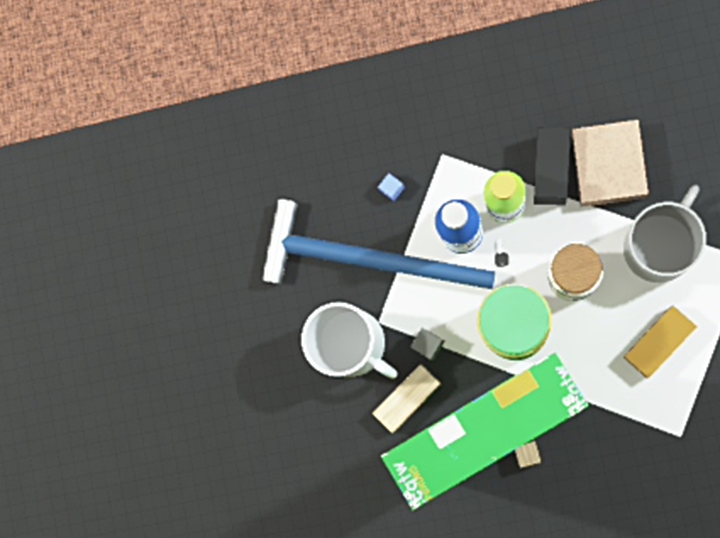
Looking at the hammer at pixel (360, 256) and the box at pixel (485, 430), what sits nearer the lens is the box.
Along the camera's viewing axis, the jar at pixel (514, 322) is 1.1 metres out.
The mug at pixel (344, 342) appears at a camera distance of 1.3 metres.
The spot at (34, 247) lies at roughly 1.4 metres from the camera.
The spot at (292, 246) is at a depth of 1.3 metres.
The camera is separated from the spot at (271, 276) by 1.3 metres.
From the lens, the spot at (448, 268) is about 1.2 metres away.
